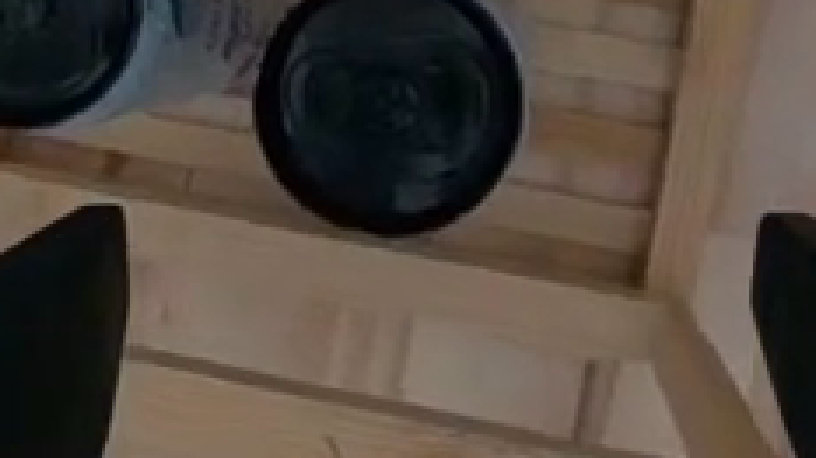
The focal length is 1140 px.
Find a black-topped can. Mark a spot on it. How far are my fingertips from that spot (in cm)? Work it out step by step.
Where the fingertips would meet: at (473, 275), depth ≈ 11.0 cm
Black-topped can: at (386, 96), depth ≈ 22.8 cm
Forward = object depth − fingertip depth = 22.8 − 11.0 = 11.8 cm
Right of the fingertips ≈ -0.6 cm
Down from the fingertips ≈ -1.5 cm
Total distance = √(forward² + right² + down²) = √(11.8² + (-0.6)² + (-1.5)²) = 11.9 cm
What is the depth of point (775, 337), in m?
0.105
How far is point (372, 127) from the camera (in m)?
0.228
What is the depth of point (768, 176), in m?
0.371
